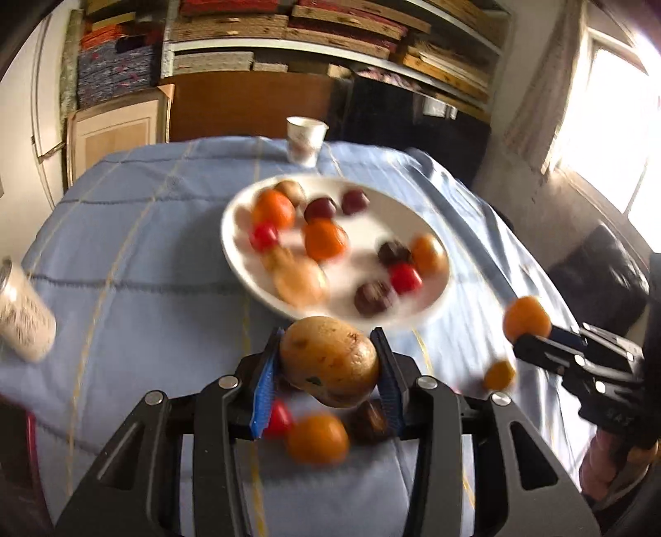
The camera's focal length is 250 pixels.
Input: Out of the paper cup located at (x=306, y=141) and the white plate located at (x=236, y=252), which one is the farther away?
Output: paper cup
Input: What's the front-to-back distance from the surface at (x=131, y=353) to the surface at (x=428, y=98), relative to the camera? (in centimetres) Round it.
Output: 88
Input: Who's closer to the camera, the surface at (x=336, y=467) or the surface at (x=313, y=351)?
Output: surface at (x=313, y=351)
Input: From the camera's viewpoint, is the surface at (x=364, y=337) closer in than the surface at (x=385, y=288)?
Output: yep
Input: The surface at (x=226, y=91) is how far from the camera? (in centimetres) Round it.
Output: 90
